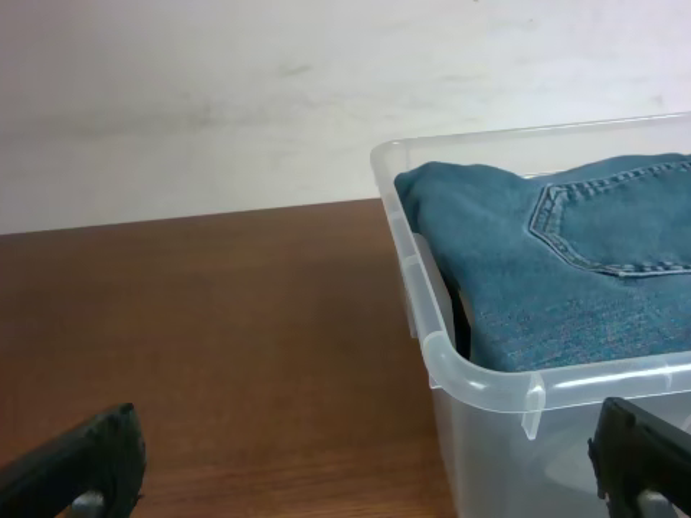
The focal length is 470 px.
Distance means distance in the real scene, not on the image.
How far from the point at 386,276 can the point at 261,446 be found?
21.1cm

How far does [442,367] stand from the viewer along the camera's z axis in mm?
162

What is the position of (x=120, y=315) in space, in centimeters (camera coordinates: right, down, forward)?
(-21.2, 5.4, 45.2)

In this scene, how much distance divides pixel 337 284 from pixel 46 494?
15.34 inches

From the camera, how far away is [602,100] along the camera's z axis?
0.571m

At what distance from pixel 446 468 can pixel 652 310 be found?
0.485 ft

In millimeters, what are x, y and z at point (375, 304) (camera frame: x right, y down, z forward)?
(27, 41, 423)

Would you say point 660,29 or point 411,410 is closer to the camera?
point 411,410

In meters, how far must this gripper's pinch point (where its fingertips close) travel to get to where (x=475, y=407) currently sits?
0.079

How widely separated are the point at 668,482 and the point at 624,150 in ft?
1.217

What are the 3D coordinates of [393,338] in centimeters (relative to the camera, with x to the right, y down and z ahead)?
(4.0, 6.5, 38.1)

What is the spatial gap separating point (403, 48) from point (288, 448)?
1.483 ft

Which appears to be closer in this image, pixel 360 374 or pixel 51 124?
pixel 360 374

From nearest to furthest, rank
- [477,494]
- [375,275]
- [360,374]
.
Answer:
1. [477,494]
2. [360,374]
3. [375,275]

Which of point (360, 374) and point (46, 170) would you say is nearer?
point (360, 374)

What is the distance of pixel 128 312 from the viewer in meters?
0.455

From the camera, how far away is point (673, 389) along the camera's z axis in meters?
0.145

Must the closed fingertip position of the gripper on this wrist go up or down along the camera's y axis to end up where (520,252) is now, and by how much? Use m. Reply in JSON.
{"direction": "up", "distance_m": 0.037}

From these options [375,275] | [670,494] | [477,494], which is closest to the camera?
[670,494]

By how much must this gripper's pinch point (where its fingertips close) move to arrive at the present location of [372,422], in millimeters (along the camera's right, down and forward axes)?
(14, 75, 215)

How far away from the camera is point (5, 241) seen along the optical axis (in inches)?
24.76

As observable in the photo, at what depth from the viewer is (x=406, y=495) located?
26.3cm

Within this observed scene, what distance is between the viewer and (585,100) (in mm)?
571

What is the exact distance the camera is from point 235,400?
34.2cm

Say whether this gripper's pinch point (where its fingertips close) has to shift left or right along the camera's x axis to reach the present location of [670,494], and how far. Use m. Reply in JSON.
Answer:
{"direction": "right", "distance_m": 0.047}

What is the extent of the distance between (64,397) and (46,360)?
60mm

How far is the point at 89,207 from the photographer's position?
0.635m
